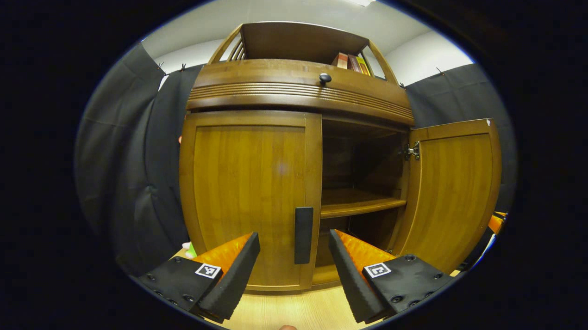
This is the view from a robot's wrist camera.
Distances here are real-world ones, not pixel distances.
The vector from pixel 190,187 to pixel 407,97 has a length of 63.1 centimetres.
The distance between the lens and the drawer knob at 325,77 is 26.0 centimetres.
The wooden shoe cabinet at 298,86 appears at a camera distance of 26.4 centimetres.
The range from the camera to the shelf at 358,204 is 37.3 centimetres.
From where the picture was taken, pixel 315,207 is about 28.2 centimetres away.
